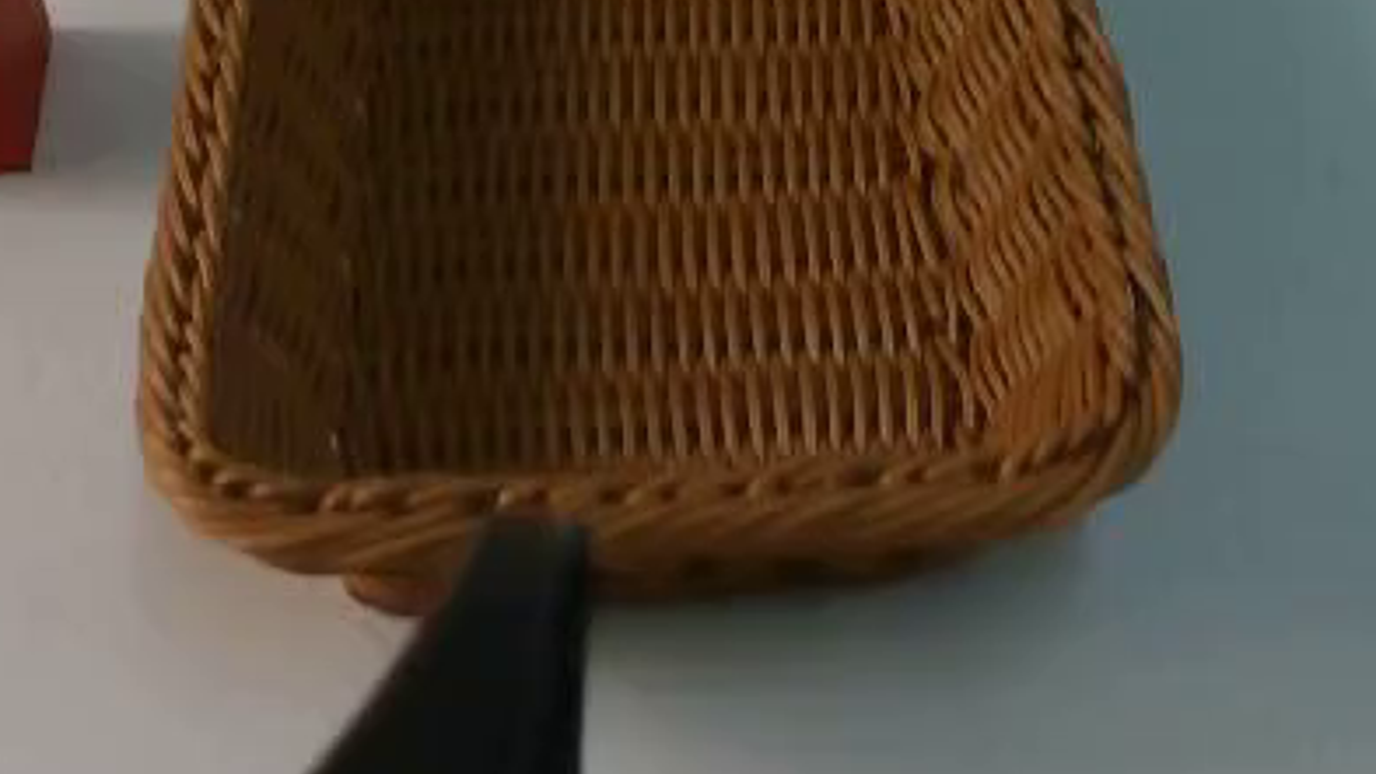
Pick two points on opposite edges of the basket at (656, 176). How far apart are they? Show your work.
Physical span ≈ 19.9 cm
Edge pixels: (180, 107), (1110, 56)
Apparent span = √((1110 - 180)² + (107 - 56)²) = 931 px
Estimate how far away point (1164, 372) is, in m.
0.40
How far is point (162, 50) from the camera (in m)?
0.55
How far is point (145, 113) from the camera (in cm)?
53.5
